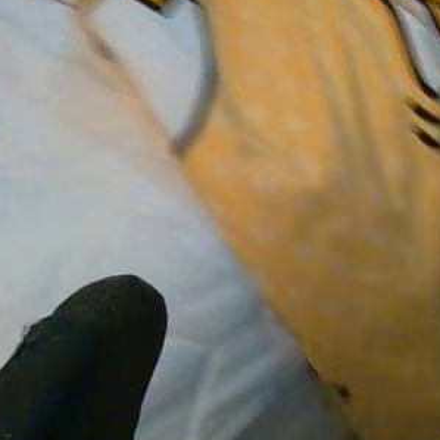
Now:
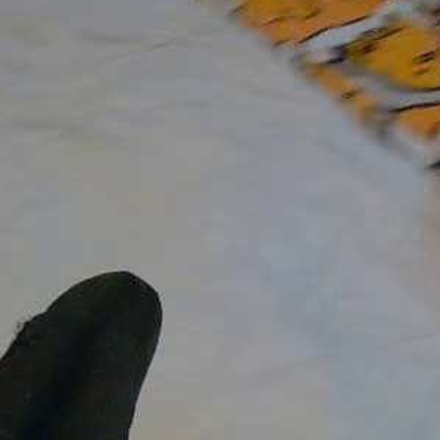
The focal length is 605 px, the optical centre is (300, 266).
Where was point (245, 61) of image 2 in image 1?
out of view
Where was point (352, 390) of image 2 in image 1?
[1, 226]
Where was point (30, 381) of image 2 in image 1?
on the gripper
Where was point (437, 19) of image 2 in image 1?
out of view
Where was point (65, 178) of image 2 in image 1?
out of view
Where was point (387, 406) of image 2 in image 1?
[32, 230]
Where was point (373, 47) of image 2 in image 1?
out of view
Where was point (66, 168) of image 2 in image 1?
out of view
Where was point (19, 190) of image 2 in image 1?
out of view
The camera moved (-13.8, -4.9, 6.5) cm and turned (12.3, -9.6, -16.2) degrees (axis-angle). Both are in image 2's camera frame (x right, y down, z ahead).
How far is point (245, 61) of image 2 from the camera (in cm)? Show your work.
Match in image 1: out of view, so can't triangulate
Estimated depth ≈ 60.8 cm
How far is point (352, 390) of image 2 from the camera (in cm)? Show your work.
Match in image 1: (1, 226)
Lens distortion: small
With the camera's turn undone = (1, 226) rotated by (-12.3, 9.6, 16.2) degrees = (122, 290)
Disparity in x = 122 − 352 = -230 px
Pixels from centre = 122 − 300 = -178 px
Depth = (focal length × move right − pixels from centre × move ahead) ÷ disparity = (605 × (-13.8) − (-178) × 6.5) ÷ (-230) = (-8349 − (-1157)) ÷ (-230) = -7192 ÷ (-230) = 31.3 cm
